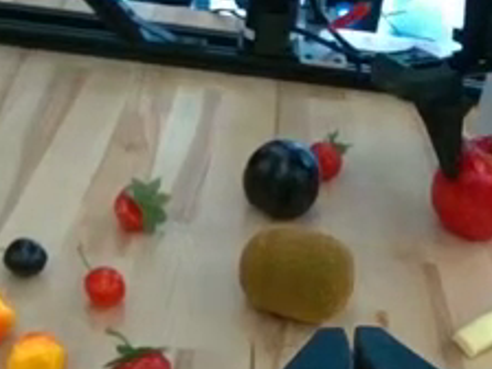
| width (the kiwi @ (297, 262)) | 7.1 cm |
